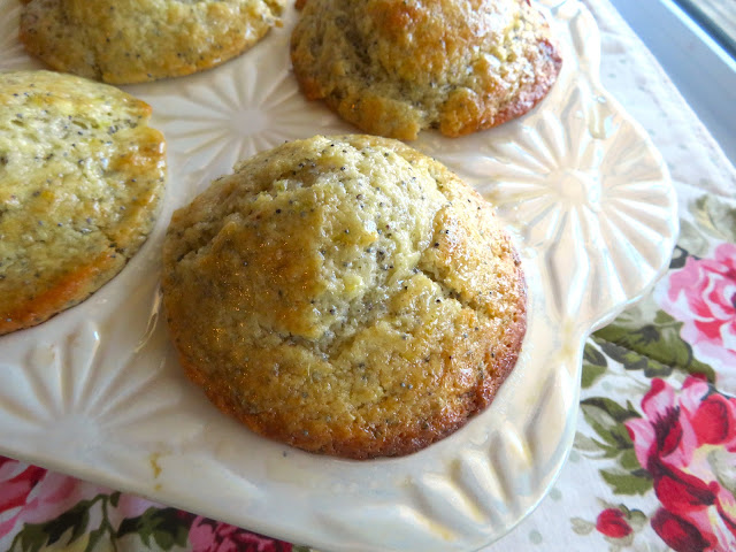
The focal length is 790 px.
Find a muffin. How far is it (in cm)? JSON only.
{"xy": [345, 298], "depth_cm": 15.6}
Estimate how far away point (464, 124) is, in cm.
19.3
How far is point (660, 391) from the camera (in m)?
0.194
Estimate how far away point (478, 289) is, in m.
0.165
